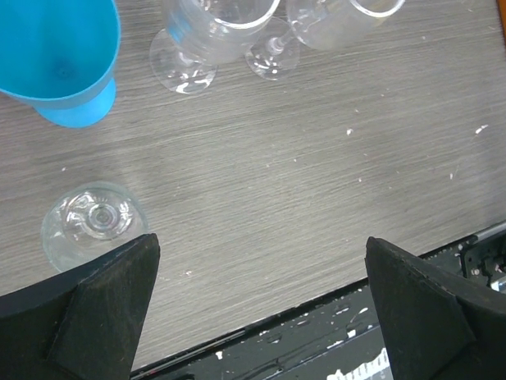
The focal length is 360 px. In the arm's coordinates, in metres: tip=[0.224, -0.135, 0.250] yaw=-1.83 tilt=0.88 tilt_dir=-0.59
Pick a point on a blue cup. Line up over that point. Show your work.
Blue cup: pixel (36, 47)
Going straight down, the gripper lands at: (179, 205)
Gap right in the image ≈ -0.110 m
Gap up in the image ≈ 0.122 m
Image right, in the arm's axes = (cos(yaw), sin(yaw)) = (cos(-1.83), sin(-1.83)) = (-0.256, -0.967)
Image up, in the arm's axes = (-sin(yaw), cos(yaw)) = (0.967, -0.256)
Move = gap right * image right + gap up * image up = -0.110 * (-0.256, -0.967) + 0.122 * (0.967, -0.256) = (0.146, 0.075) m
Target = tip + move = (0.224, -0.135) + (0.146, 0.075) = (0.370, -0.060) m
Length of the move = sqrt(0.146^2 + 0.075^2) = 0.164 m
Lined up to begin with (within 0.02 m)? 0.164 >= 0.02, so no
